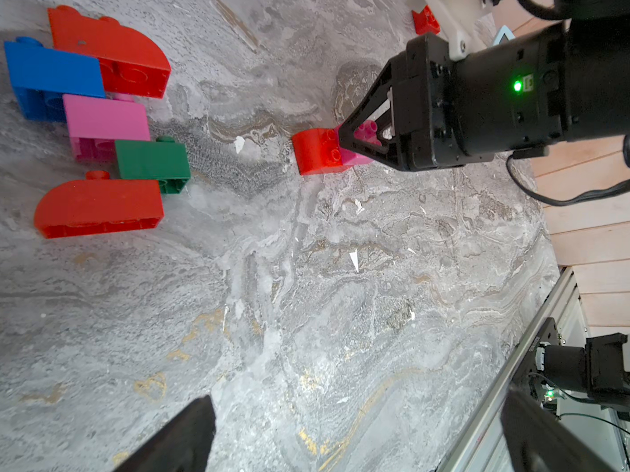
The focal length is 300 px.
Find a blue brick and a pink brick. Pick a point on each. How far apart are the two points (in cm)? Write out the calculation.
Blue brick: pixel (47, 72), depth ≈ 13.5 cm
Pink brick: pixel (101, 121), depth ≈ 14.5 cm
Difference across the image ≈ 2.3 cm
Depth difference = 14.5 - 13.5 = 1.0 cm
Distance = √(difference across the image² + depth difference²) = √(2.3² + 1.0²) = 2.5 cm
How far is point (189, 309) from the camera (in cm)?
18.3
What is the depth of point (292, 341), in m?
0.22
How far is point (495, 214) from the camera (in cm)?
47.7
